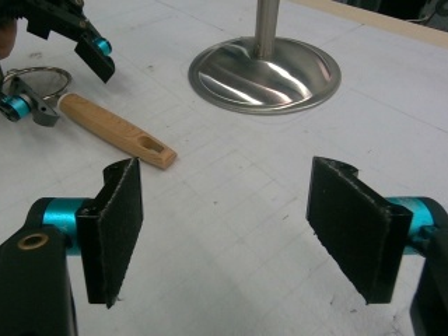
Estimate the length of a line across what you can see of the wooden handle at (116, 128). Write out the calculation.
Physical span ≈ 2.1 cm
Edge pixels: (109, 142), (122, 119)
Span in the image = sqrt((122 - 109)^2 + (142 - 119)^2) = 26 px
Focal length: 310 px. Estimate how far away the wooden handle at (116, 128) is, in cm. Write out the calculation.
Depth = focal length * physical span / span in the image = 310 * 2.1 / 26 = 25.0 cm
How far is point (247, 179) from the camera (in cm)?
21.0
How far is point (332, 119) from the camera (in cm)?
24.7
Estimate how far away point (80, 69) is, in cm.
33.7
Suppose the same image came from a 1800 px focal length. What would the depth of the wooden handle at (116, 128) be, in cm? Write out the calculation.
Depth = focal length * physical span / span in the image = 1800 * 2.1 / 26 = 145.4 cm
